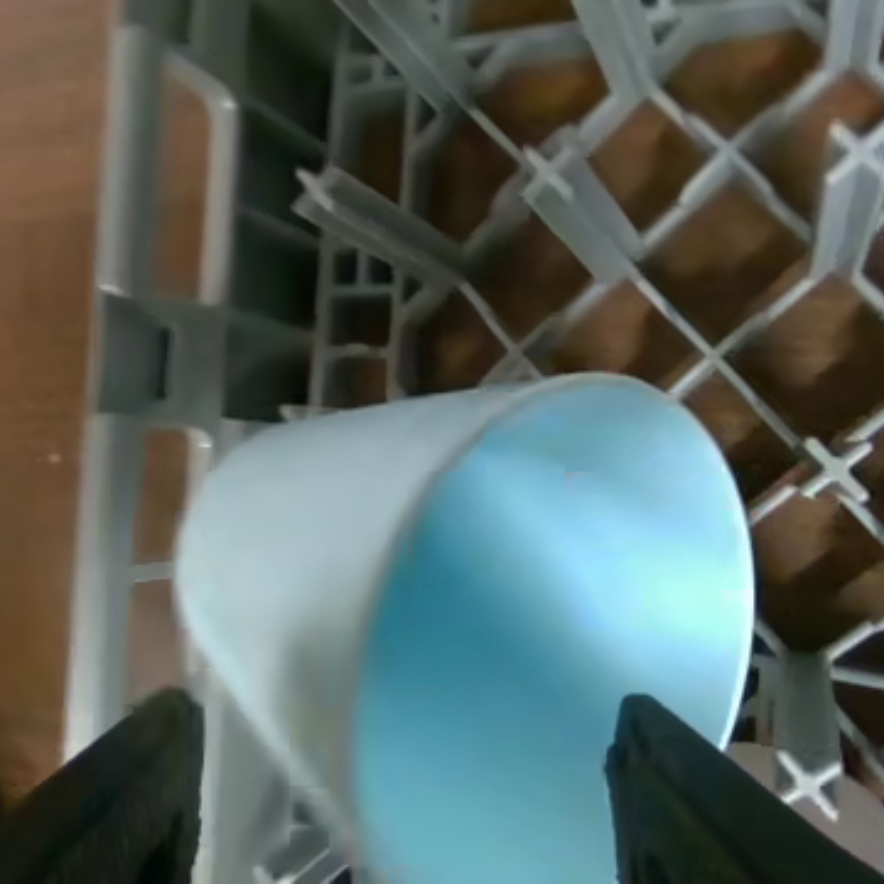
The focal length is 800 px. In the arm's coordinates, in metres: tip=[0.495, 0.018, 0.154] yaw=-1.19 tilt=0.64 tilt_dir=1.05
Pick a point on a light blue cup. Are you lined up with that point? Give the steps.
Light blue cup: at (465, 553)
Going straight down, the gripper lands at: (618, 589)
Offset right in the image ≈ -0.010 m
Offset up in the image ≈ 0.017 m
Image right, in the arm's axes = (cos(yaw), sin(yaw)) = (cos(-1.19), sin(-1.19)) = (0.372, -0.928)
Image up, in the arm's axes = (-sin(yaw), cos(yaw)) = (0.928, 0.372)
Move = offset right · image right + offset up · image up = -0.010 · (0.372, -0.928) + 0.017 · (0.928, 0.372) = (0.012, 0.016) m
Goal = tip + move = (0.495, 0.018) + (0.012, 0.016) = (0.507, 0.034) m
Length of the move = √(0.012² + 0.016²) = 0.02000 m
Lined up (within 0.02 m)? 0.02000 ≥ 0.02, so no
